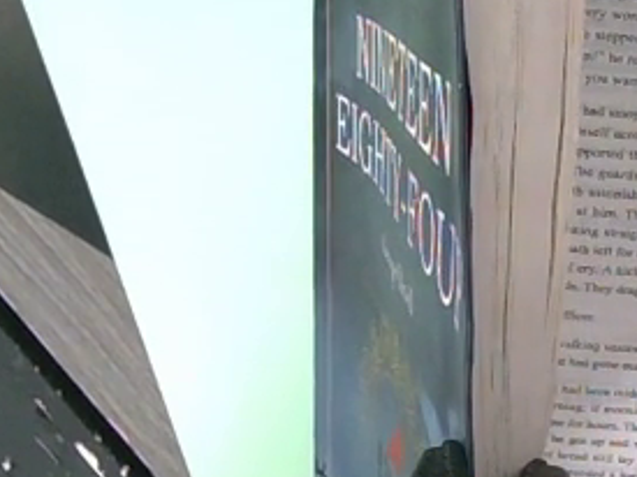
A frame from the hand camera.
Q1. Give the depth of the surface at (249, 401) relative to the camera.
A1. about 333 millimetres

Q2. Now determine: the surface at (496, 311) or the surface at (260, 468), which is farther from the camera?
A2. the surface at (260, 468)

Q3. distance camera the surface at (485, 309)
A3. about 139 millimetres

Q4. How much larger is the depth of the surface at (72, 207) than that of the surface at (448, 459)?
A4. about 212 millimetres

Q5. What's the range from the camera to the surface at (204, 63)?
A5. about 314 millimetres

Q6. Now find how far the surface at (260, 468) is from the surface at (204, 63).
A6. about 129 millimetres

